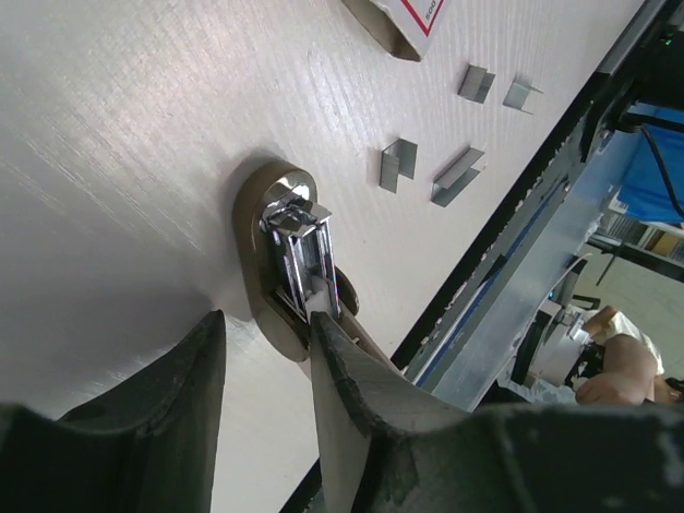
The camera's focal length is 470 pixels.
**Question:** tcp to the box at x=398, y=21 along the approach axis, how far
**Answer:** About 4.9 centimetres

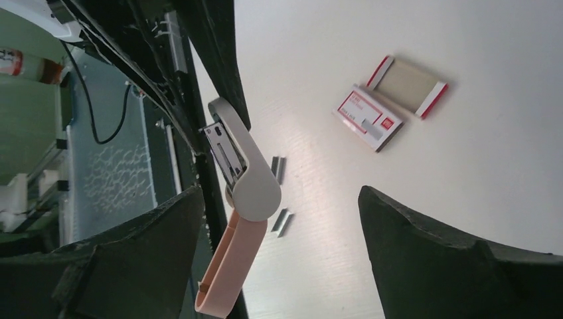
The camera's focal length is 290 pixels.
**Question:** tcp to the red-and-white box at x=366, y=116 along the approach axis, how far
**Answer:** About 13.7 centimetres

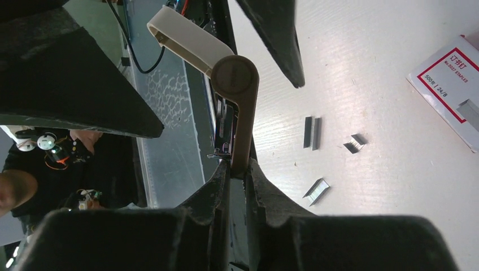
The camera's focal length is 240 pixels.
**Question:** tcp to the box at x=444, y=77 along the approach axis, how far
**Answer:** About 5.2 centimetres

